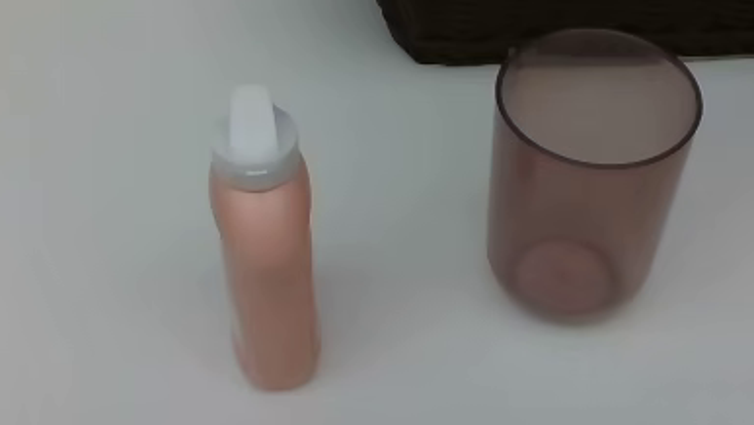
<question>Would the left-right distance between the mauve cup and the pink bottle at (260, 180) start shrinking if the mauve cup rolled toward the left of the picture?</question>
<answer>yes</answer>
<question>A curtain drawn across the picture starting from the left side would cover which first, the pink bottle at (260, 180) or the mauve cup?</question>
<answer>the pink bottle</answer>
